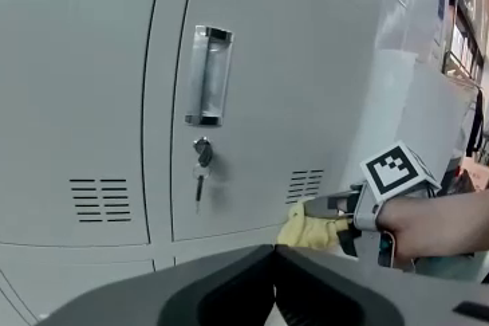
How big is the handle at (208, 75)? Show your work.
Physical size ~ 10.7 cm
Edges: (204, 125), (213, 27)
Size in the image = sqrt((213 - 204)**2 + (125 - 27)**2) = 98 px
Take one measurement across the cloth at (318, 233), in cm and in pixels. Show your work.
Physical size ~ 8.6 cm
Edges: (287, 222), (337, 241)
Size in the image = sqrt((337 - 287)**2 + (241 - 222)**2) = 53 px
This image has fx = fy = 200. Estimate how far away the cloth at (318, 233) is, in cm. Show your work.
Depth = focal length * physical size / size in the image = 200 * 8.6 / 53 = 32.5 cm
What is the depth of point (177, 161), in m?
0.22
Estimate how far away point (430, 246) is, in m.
0.18
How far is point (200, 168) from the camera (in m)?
0.21
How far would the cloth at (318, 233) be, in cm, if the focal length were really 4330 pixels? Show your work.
Depth = focal length * physical size / size in the image = 4330 * 8.6 / 53 = 702.6 cm
